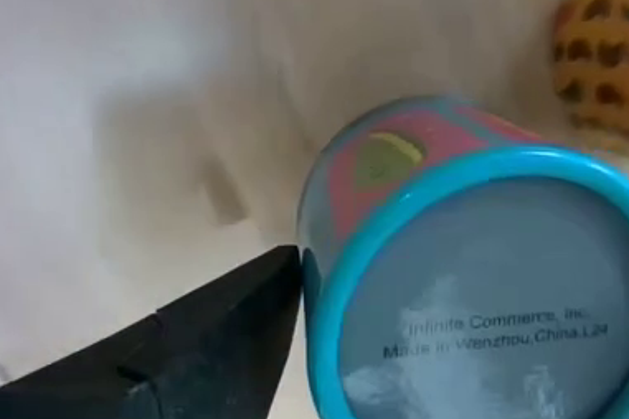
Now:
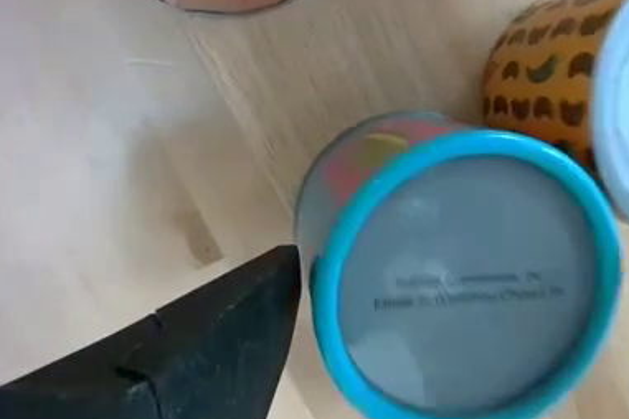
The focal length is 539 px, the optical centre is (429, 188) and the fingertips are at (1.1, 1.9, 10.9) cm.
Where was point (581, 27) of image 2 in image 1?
out of view
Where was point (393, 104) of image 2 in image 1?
[451, 50]
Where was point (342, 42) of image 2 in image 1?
out of view
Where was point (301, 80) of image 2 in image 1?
[348, 15]
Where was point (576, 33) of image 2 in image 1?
out of view
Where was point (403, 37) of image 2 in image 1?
out of view
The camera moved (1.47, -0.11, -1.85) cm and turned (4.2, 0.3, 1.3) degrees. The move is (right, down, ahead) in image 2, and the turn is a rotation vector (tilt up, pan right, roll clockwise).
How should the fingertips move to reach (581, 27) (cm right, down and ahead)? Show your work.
Same point in image 1: out of view, so can't triangulate
Depth by eye: about 11.5 cm
Right of the camera = (x - centre x) * depth / focal length = (581 - 429) * 11.5 / 539 = 3.2 cm
Down from the camera = (y - centre y) * depth / focal length = (27 - 188) * 11.5 / 539 = -3.4 cm
From the fingertips = (right, down, depth) - fingertips = (3.2, -3.4, 11.5) - (1.1, 1.9, 10.9) = (2.1, -5.3, 0.6) cm
If I closed now, would that point be between the fingertips? no
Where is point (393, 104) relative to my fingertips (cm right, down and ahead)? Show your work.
Same point in image 1: (451, 50)
Lens distortion: small
Without the rotation = (451, 50) rotated by (-4.2, -0.3, -1.3) degrees = (445, 91)
Shift in x = 445 - 393 = 52 px
Pixels from centre = 445 - 429 = 16 px
Depth = (focal length * move right - pixels from centre * move ahead) / shift = (539 * 1.47 - 16 * (-1.85)) / 52 = (792.33 - (-29.6)) / 52 = 821.93 / 52 = 15.8 cm
Right of the camera = (x - centre x) * depth / focal length = (393 - 429) * 15.8 / 539 = -1.1 cm
Down from the camera = (y - centre y) * depth / focal length = (104 - 188) * 15.8 / 539 = -2.5 cm
From the fingertips = (right, down, depth) - fingertips = (-1.1, -2.5, 15.8) - (1.1, 1.9, 10.9) = (-2.2, -4.4, 4.9) cm
If I closed now, would that point be between the fingertips? no
